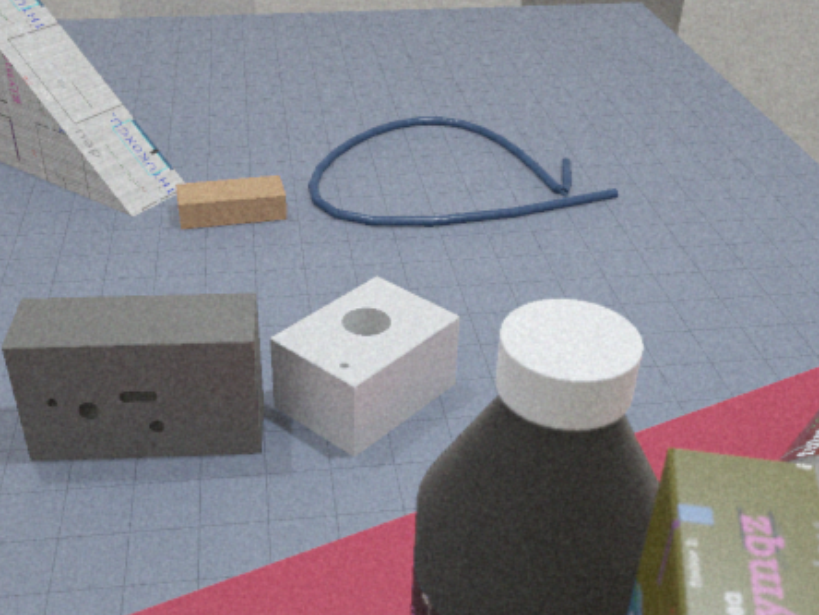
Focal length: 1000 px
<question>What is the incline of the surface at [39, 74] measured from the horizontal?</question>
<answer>Around 39 deg</answer>
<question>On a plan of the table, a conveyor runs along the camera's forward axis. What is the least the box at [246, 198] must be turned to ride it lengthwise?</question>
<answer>Around 75 deg</answer>
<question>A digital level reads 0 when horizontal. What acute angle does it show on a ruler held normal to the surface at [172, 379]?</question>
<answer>Around 0 deg</answer>
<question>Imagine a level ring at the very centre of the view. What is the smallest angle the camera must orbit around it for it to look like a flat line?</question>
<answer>Around 34 deg</answer>
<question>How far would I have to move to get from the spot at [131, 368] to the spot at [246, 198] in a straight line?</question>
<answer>Around 21.3 centimeters</answer>
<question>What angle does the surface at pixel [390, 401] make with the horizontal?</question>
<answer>Around 90 deg</answer>
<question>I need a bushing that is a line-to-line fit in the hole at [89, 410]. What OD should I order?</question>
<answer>Around 0.9 centimeters</answer>
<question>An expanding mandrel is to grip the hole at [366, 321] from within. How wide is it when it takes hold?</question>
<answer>Around 2.3 centimeters</answer>
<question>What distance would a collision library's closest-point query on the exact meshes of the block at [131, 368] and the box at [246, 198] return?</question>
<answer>Around 16.6 centimeters</answer>
